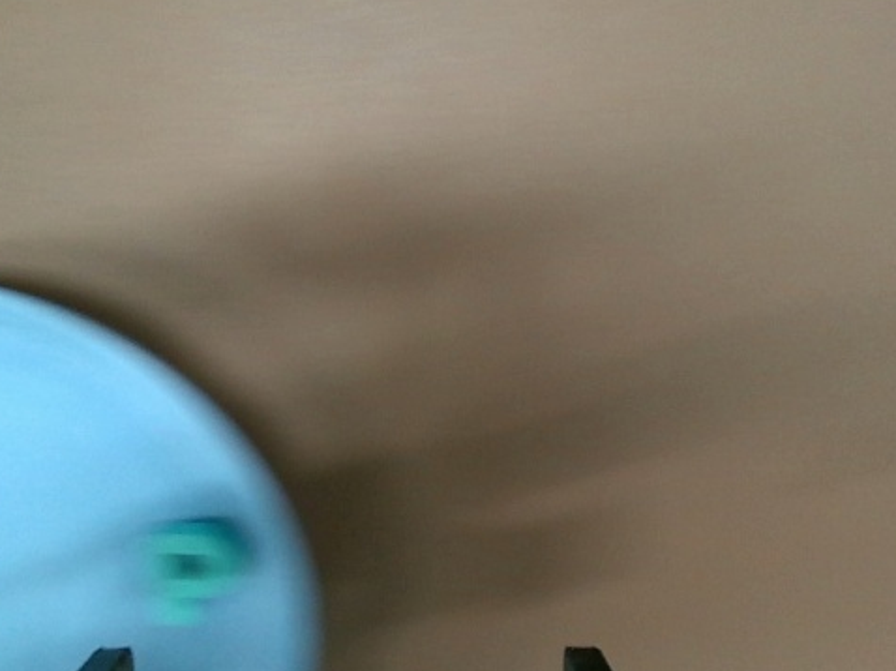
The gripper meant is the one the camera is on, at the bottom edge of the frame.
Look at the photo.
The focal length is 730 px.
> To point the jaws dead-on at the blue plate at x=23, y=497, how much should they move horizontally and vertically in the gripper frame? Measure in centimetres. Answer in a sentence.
It's 9.8 cm left and 2.7 cm up.
